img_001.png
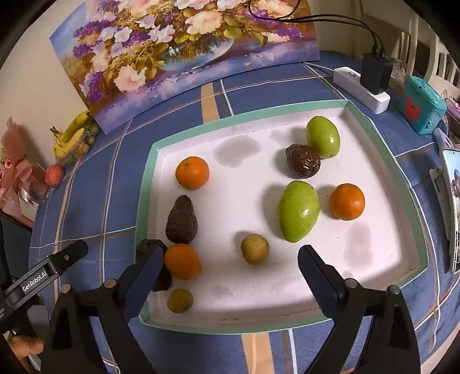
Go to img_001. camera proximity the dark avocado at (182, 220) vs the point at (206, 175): dark avocado at (182, 220)
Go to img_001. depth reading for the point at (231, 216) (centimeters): 18.0
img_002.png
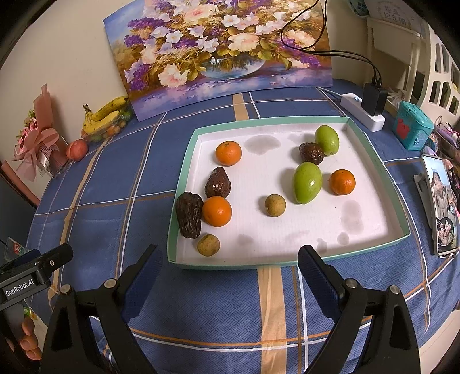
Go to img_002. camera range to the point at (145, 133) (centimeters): 39.0
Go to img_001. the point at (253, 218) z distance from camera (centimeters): 17.3
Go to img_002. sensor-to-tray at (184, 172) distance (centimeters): 24.7
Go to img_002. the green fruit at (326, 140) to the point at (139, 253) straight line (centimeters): 31.2
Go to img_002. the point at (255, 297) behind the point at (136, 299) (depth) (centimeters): 9.4
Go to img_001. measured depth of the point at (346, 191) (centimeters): 13.0
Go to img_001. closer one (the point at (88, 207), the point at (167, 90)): point at (88, 207)
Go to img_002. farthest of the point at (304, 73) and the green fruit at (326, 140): point at (304, 73)
